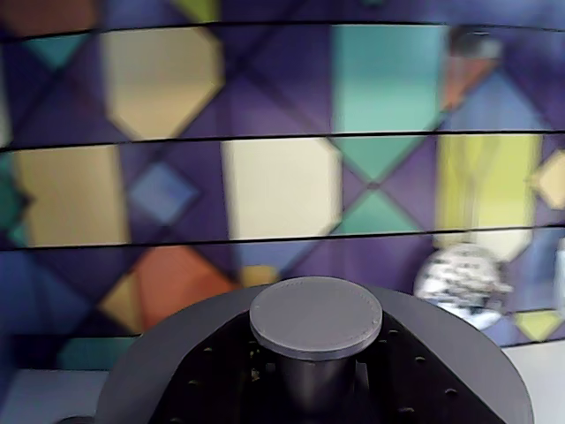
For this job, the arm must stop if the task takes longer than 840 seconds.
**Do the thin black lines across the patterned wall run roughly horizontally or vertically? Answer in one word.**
Horizontally

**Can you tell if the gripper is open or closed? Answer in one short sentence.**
No, the fingers can't be made out clearly enough to tell.

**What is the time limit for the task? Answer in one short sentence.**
The time limit is 840 seconds.

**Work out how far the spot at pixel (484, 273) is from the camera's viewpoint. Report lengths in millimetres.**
about 328 millimeters

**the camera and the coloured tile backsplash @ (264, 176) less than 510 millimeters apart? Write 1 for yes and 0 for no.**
1

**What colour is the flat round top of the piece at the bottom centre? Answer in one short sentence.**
The flat round top is grey.

